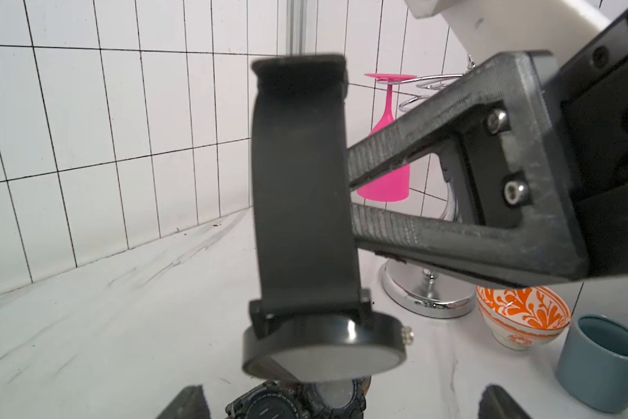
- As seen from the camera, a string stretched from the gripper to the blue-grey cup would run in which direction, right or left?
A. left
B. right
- B.
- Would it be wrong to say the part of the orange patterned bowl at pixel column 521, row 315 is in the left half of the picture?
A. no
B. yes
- B.
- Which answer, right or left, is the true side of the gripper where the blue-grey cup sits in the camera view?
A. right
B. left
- A.
